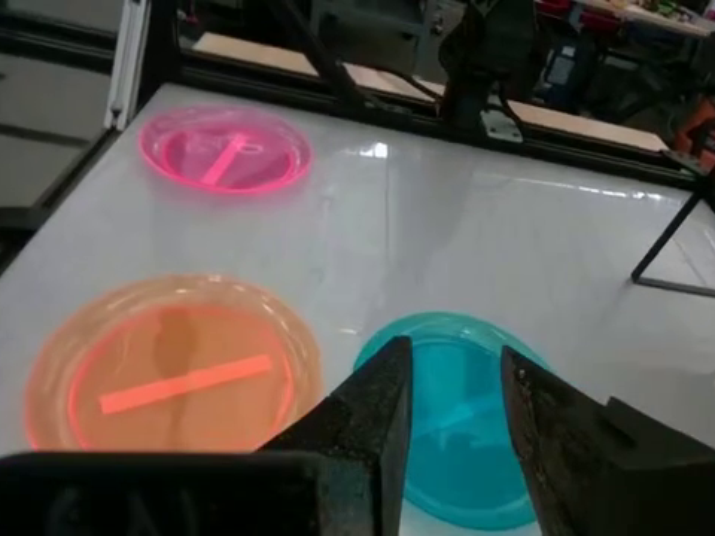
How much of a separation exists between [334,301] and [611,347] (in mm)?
231

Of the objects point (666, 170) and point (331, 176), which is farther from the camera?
point (666, 170)

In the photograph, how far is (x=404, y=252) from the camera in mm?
413

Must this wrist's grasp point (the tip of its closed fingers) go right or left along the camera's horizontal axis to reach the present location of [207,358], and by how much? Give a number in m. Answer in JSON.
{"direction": "left", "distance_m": 0.113}

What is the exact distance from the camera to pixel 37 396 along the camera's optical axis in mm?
269

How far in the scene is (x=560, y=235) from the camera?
0.474m

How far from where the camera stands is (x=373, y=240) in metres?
0.417

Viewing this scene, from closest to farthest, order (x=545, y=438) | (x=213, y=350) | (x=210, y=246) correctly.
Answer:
(x=545, y=438), (x=213, y=350), (x=210, y=246)

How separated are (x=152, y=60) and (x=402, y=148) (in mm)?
276

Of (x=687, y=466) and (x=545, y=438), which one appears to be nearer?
(x=687, y=466)

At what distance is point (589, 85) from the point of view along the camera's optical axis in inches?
100.33

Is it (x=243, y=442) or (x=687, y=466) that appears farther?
(x=243, y=442)

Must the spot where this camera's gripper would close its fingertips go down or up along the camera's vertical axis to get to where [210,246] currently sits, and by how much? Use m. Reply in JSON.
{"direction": "up", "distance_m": 0.035}

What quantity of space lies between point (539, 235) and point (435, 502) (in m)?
0.297

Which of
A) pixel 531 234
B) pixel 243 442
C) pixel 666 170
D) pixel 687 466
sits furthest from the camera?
pixel 666 170

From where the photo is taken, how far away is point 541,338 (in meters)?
0.370

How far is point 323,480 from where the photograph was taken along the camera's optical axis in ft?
0.136

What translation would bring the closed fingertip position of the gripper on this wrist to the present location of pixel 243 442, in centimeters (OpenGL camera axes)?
(-8.4, -7.9, -16.4)

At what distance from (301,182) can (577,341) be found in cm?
28.3

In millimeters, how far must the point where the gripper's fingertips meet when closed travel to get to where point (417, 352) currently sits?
227

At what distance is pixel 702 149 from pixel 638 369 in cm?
275.8

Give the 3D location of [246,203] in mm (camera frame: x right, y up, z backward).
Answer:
(-94, 56, -422)

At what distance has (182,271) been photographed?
35.5cm

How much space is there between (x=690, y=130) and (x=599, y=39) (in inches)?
29.69

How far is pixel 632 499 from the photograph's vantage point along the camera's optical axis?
5.0 centimetres

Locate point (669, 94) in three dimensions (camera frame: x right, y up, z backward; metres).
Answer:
(1.910, 1.066, -2.736)

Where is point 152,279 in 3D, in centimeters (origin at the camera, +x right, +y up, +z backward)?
(-13.5, -0.7, -33.1)
